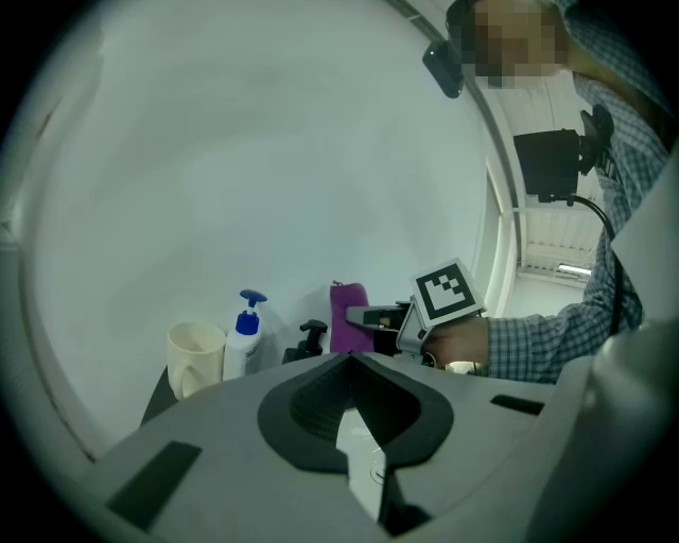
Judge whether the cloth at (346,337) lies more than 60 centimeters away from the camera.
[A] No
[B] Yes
[A] No
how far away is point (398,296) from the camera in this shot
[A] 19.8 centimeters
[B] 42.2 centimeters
[B] 42.2 centimeters
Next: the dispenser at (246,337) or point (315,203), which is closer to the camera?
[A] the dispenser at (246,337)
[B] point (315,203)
[A] the dispenser at (246,337)
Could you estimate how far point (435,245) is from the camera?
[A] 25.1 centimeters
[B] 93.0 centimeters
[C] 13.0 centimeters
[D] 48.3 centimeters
[D] 48.3 centimeters
